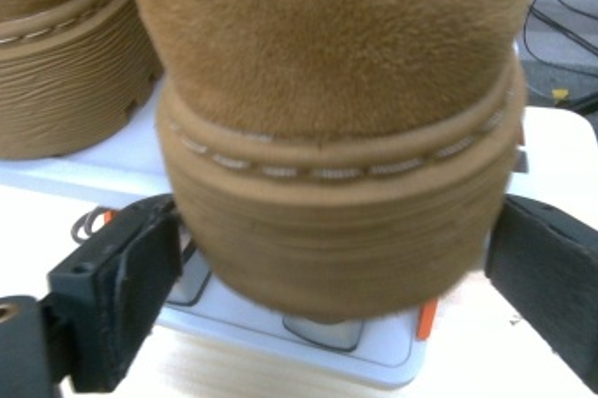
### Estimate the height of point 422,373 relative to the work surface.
Measured up from the work surface, point 422,373 is at 0.0 cm.

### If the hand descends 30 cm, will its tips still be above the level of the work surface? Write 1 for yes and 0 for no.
0

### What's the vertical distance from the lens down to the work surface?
The lens's height over the work surface is 27.1 cm.

